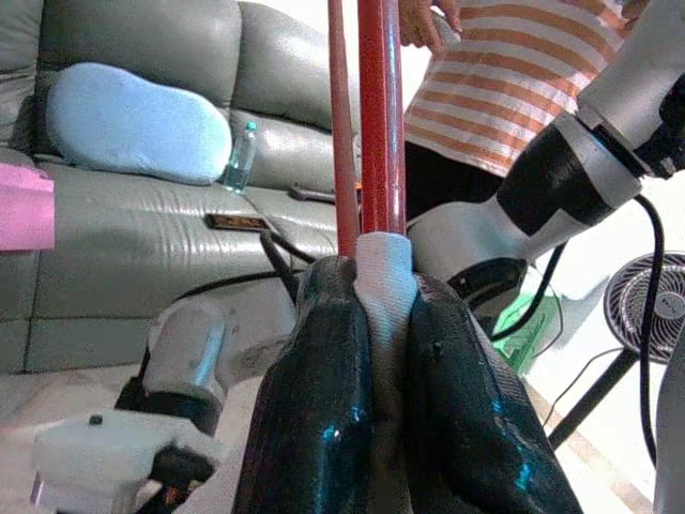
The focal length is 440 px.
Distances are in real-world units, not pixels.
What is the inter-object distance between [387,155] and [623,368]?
120.2 cm

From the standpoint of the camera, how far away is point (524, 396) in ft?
0.201

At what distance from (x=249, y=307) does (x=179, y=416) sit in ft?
0.269

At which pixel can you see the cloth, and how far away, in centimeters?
[383, 268], 7.8 centimeters

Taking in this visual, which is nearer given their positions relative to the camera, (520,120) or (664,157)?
(664,157)

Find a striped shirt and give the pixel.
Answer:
[513, 75]

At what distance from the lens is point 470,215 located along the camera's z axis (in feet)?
0.918

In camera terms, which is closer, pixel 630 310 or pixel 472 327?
pixel 472 327

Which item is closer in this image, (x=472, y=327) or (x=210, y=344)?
(x=472, y=327)

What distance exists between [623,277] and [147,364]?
1087 millimetres

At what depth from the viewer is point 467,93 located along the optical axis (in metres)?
0.889

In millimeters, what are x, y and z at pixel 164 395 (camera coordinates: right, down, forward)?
(-116, 89, 278)

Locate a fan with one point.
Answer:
(637,312)

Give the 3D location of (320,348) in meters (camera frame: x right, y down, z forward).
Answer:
(-0.003, 0.013, 0.063)

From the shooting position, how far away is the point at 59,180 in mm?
936

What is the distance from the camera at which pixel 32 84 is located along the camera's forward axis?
3.368 feet

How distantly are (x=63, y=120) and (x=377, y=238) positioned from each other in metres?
1.185

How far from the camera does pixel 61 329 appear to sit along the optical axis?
0.904m

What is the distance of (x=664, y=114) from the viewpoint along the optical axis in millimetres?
220

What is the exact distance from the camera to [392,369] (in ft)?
0.238
